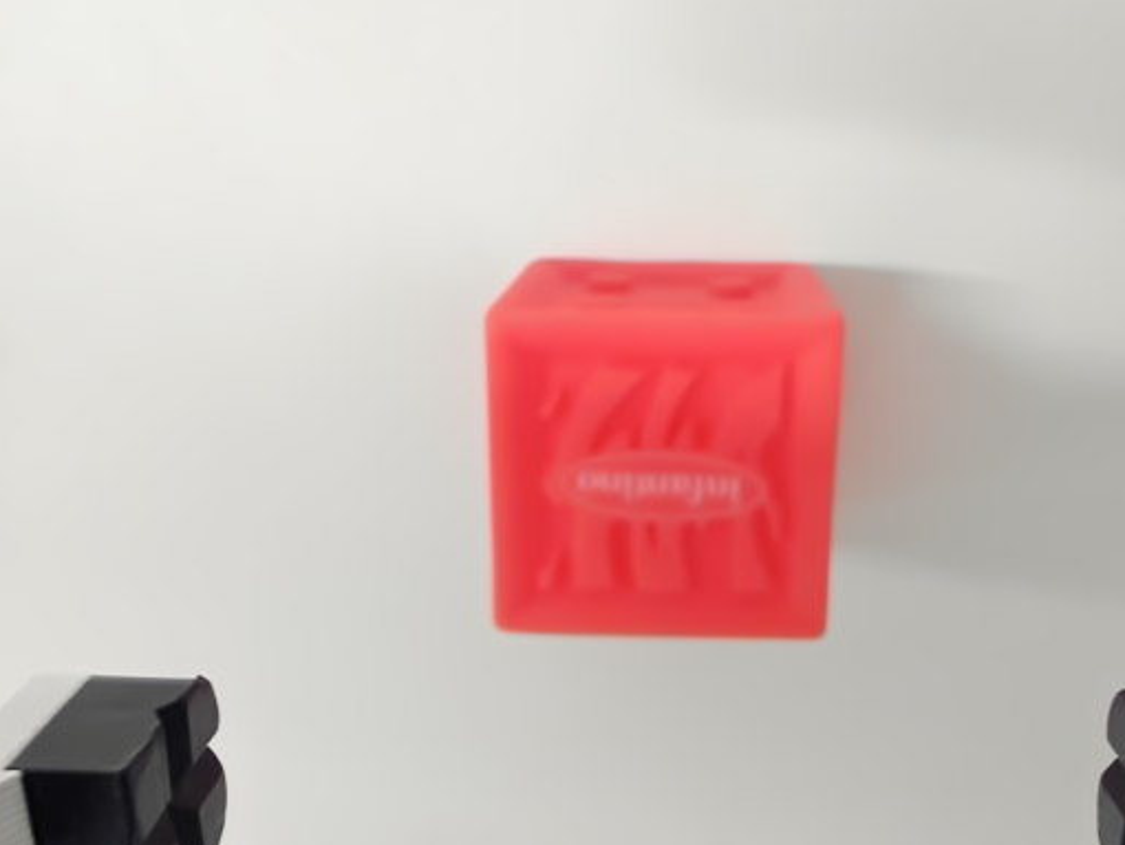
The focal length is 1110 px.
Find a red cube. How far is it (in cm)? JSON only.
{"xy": [665, 393], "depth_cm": 17.0}
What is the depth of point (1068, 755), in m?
0.245
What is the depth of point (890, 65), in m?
0.205
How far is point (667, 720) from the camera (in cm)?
24.4
